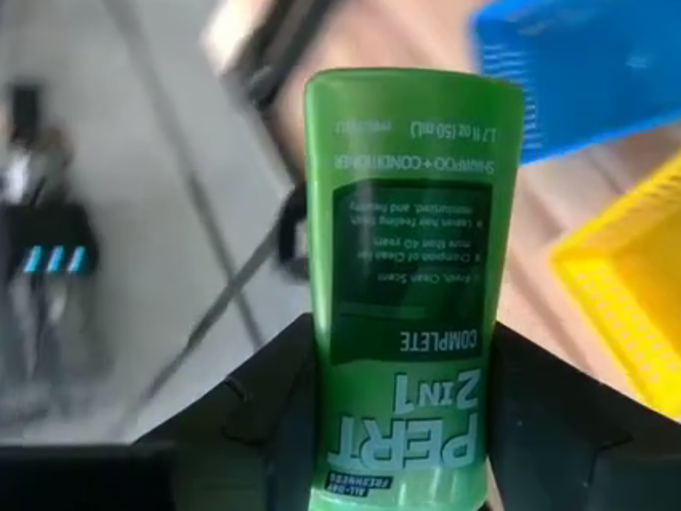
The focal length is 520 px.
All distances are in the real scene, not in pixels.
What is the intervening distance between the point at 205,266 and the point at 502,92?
2.282 metres

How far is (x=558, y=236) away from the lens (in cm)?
35.8

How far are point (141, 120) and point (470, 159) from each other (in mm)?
2932

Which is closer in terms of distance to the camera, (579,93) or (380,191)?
(380,191)

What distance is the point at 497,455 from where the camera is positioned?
0.282 ft

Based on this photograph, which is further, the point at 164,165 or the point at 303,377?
the point at 164,165

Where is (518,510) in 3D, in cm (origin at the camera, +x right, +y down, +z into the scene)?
(2.8, 3.9, 7.9)

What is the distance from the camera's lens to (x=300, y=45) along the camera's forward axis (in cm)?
55.9

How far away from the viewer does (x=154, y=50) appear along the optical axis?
2582 millimetres

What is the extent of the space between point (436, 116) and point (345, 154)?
0.53 inches

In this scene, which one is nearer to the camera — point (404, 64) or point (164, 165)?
point (404, 64)

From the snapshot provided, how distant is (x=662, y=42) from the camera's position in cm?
30.2

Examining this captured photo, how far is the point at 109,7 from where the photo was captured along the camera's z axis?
9.632 ft

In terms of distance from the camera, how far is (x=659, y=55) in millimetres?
304

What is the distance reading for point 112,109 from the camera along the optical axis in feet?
9.765

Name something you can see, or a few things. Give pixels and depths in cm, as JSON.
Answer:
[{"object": "green bottle", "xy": [396, 292], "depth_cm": 7.4}]

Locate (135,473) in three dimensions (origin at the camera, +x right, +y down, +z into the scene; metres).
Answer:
(-0.014, 0.014, 0.035)

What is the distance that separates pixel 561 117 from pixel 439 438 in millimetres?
314
